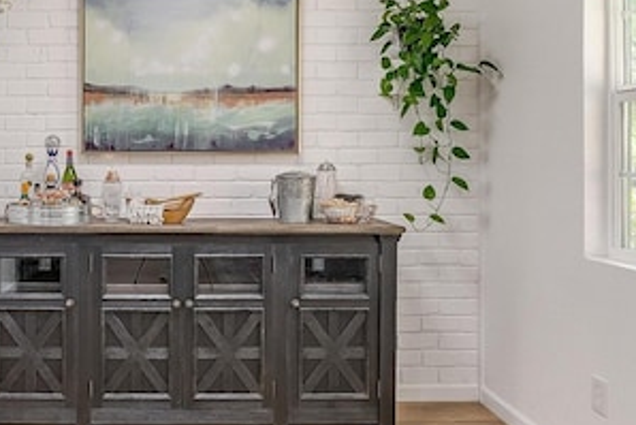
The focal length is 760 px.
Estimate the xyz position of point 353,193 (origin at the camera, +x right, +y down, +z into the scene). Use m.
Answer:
(0.16, -0.10, 3.90)

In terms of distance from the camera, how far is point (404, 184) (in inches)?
156

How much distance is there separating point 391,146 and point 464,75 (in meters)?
0.51

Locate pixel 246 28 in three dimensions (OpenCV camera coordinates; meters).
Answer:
(-0.36, -0.91, 3.72)

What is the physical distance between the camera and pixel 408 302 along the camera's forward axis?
4.02m

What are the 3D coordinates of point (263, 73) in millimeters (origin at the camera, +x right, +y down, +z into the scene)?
(-274, -692, 3752)

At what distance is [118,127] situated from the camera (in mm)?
3650

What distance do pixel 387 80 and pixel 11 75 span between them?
6.08 ft

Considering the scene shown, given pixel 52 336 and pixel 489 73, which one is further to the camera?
pixel 489 73

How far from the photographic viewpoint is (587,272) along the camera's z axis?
3.07 meters

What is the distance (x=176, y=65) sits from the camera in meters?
3.66

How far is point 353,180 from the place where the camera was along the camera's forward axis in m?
3.91

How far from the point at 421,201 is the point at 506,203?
16.7 inches

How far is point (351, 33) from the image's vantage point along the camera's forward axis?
3850 mm

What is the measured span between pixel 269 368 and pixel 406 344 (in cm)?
92

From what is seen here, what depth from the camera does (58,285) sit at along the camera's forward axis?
3.21 metres

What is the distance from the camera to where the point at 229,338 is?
3353 millimetres

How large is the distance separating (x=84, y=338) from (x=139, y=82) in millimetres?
1276

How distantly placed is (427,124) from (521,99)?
0.51m

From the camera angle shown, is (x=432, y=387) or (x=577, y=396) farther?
(x=432, y=387)
